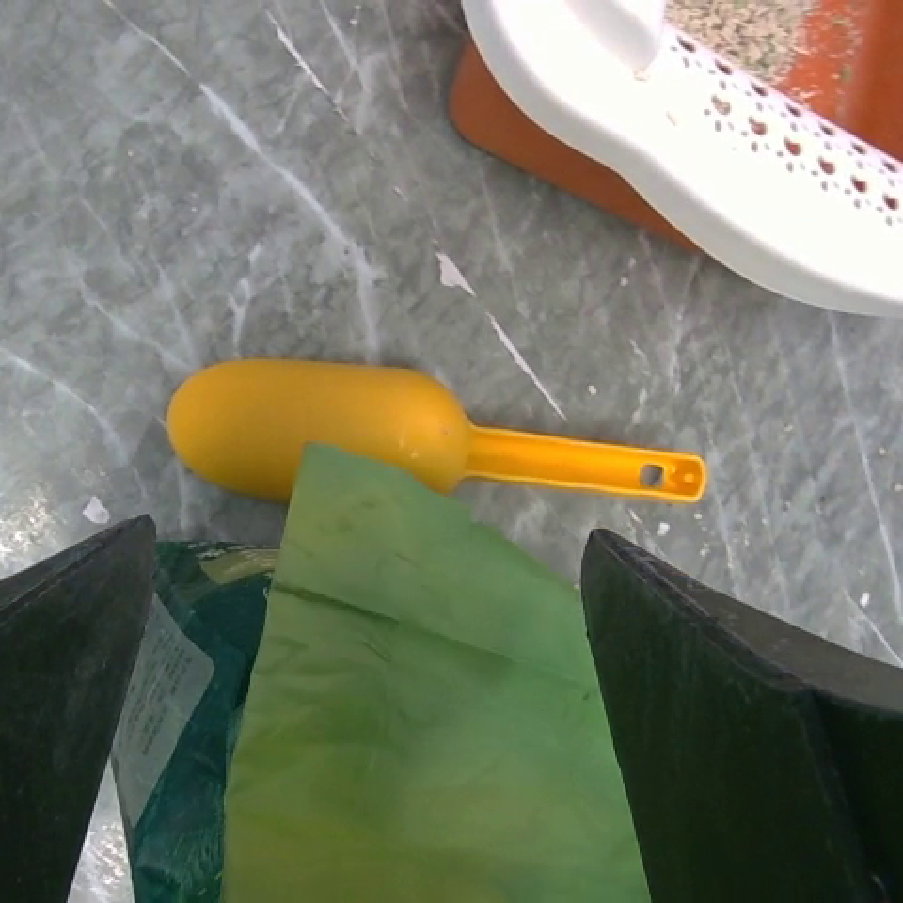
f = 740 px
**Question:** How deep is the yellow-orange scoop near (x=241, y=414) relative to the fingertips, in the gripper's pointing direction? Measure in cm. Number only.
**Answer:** 10.5

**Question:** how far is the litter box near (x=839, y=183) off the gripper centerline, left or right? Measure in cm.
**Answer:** 15.8 to the right

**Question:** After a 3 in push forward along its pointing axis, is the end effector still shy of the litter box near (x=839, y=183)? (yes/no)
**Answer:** Yes

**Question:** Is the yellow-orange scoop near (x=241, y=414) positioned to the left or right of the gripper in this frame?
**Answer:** left

